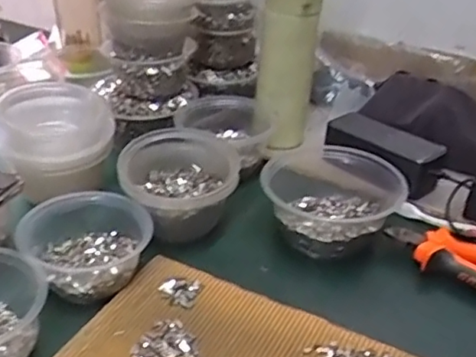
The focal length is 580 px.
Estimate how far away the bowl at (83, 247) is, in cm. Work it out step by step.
Opposite edges: (14, 238), (152, 238)
Actual span ≈ 12.6 cm
Span in pixels = 152 - 14 = 138 px
Depth = focal length × actual span / span in pixels = 580 × 12.6 / 138 = 53.0 cm
